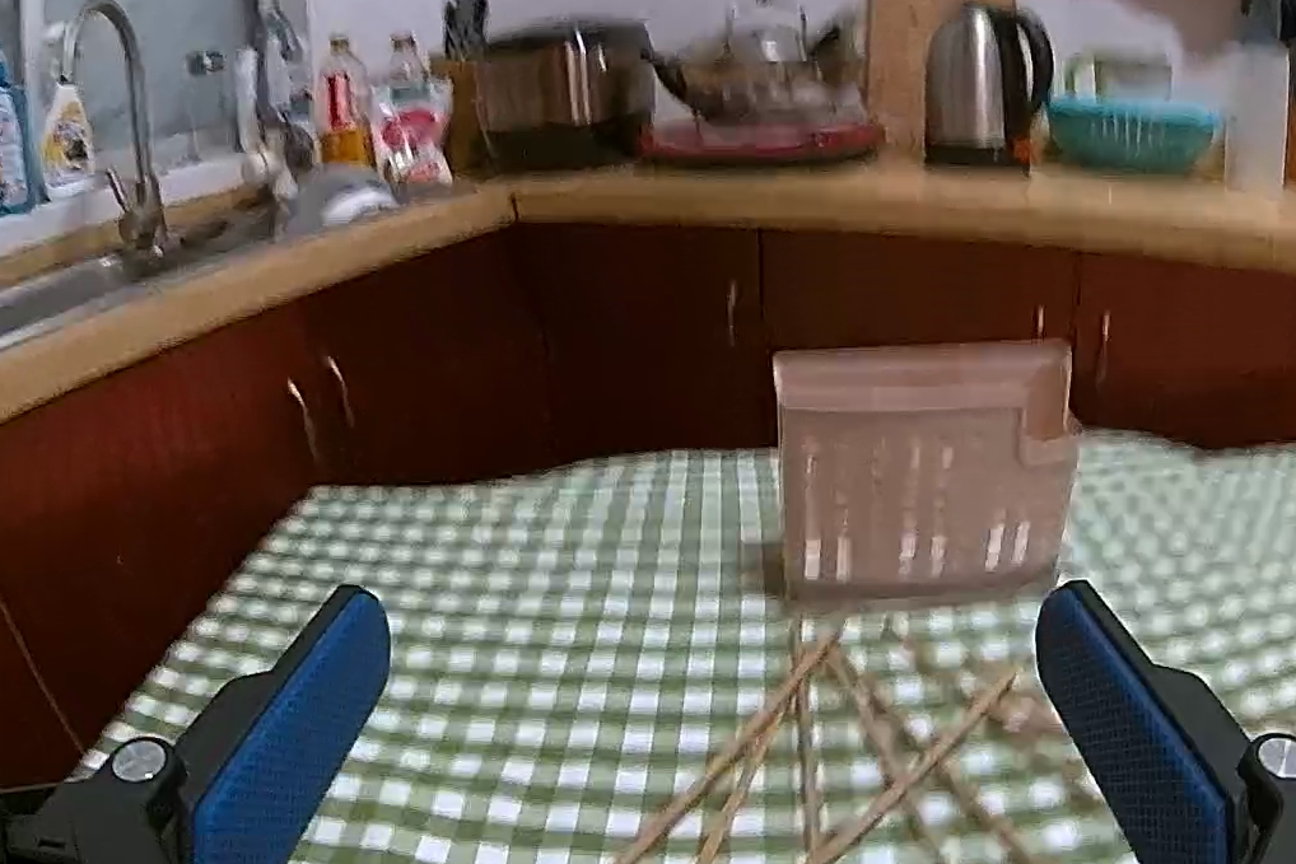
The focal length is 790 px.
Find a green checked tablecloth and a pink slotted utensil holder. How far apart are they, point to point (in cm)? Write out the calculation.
Green checked tablecloth: at (488, 673), depth ≈ 42.4 cm
Pink slotted utensil holder: at (923, 476), depth ≈ 43.0 cm
Gap in the image plane ≈ 27.7 cm
Depth gap = 43.0 - 42.4 = 0.6 cm
Straight-line distance = √(gap in the image plane² + depth gap²) = √(27.7² + 0.6²) = 27.7 cm
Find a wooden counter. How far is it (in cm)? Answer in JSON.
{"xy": [972, 202], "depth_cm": 78.1}
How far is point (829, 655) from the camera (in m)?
0.429
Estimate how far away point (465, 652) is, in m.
0.441
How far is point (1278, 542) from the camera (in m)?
0.476
